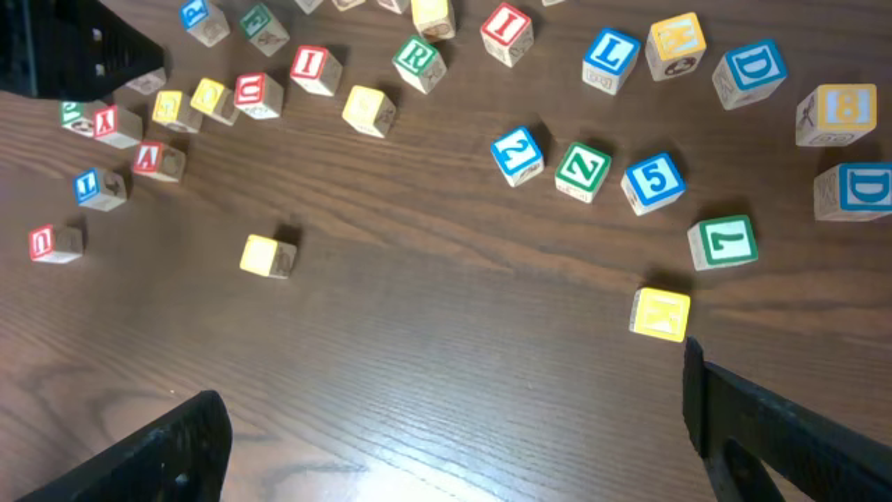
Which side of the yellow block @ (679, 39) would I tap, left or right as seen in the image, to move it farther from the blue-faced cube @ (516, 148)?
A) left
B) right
A
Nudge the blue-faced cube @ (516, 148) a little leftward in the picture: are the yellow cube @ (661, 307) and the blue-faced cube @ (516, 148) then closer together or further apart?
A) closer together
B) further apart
B
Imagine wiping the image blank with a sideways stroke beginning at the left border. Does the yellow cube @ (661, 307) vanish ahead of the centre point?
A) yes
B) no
B
